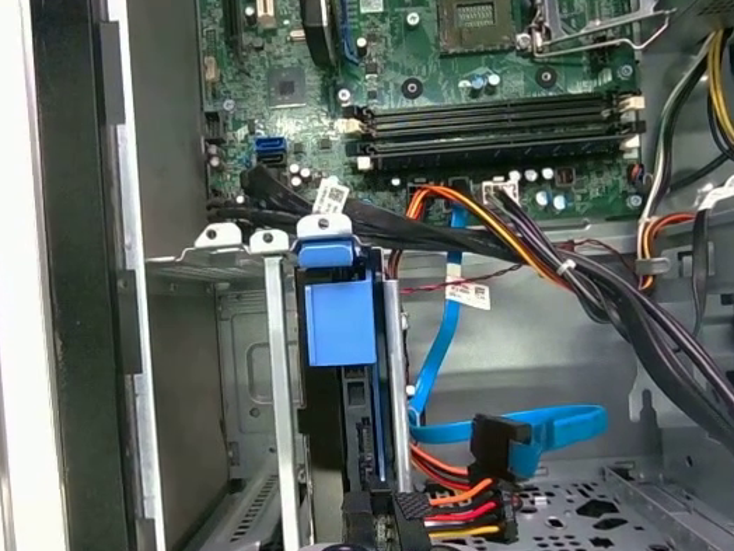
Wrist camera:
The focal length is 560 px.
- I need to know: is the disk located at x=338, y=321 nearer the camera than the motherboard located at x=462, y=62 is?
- Yes.
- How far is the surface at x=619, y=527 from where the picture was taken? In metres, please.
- About 0.25 metres.
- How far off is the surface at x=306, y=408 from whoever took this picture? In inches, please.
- 7 inches, roughly.
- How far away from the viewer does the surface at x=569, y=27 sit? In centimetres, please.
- Close to 32 centimetres.
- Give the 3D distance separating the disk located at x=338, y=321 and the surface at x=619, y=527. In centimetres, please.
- They're about 18 centimetres apart.
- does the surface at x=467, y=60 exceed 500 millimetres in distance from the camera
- No.
